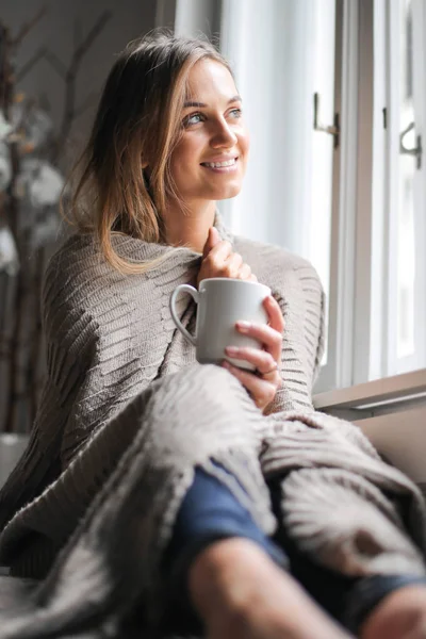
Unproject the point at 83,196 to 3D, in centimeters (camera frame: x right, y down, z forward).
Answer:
(-22, -21, 133)

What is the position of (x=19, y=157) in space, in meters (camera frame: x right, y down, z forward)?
(-0.62, -0.52, 2.55)

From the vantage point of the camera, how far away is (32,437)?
1175 mm

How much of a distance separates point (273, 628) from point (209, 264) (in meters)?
0.67

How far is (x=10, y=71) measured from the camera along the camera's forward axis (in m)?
2.54

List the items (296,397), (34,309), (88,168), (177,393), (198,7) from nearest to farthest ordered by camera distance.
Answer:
(177,393)
(296,397)
(88,168)
(198,7)
(34,309)

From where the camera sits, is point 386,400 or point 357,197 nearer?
point 386,400

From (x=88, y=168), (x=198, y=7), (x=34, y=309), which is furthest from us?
(x=34, y=309)

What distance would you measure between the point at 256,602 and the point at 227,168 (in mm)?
827

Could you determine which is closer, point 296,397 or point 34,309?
point 296,397

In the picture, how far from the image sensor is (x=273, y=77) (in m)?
1.71

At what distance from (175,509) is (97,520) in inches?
4.0

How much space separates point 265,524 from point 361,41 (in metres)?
1.03

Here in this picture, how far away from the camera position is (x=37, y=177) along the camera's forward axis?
8.19 feet

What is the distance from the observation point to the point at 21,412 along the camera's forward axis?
2.55 metres

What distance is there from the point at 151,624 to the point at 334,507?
177 millimetres

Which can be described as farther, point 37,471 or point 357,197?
point 357,197

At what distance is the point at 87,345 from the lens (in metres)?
1.10

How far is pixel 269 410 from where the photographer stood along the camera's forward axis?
1073mm

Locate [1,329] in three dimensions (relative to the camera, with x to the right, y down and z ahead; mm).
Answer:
(-689, 33, 2588)

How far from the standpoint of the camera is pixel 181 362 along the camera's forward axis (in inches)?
43.3

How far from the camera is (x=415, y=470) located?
86cm

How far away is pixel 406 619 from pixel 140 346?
64 cm
